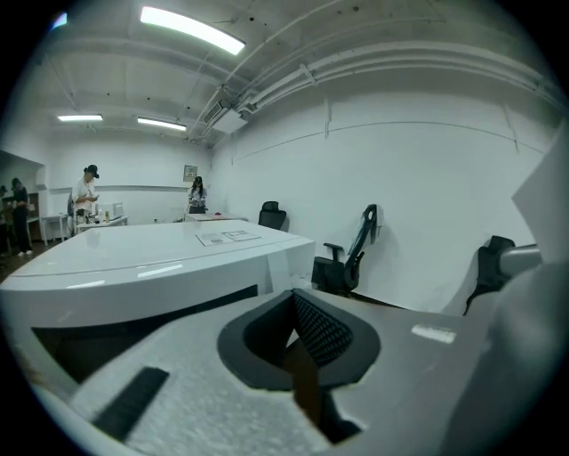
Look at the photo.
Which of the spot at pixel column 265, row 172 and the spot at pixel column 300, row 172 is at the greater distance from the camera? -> the spot at pixel column 265, row 172
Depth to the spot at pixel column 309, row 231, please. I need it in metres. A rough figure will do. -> 1.9m
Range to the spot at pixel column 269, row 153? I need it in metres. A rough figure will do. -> 2.3m
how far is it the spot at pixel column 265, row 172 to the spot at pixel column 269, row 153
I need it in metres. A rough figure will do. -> 0.4m
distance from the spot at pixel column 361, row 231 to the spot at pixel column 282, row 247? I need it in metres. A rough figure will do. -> 1.1m
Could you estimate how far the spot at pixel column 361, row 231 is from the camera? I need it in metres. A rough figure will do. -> 1.1m
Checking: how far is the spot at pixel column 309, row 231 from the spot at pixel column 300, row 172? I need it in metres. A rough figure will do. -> 0.9m
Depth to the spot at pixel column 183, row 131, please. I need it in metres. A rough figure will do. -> 3.0m
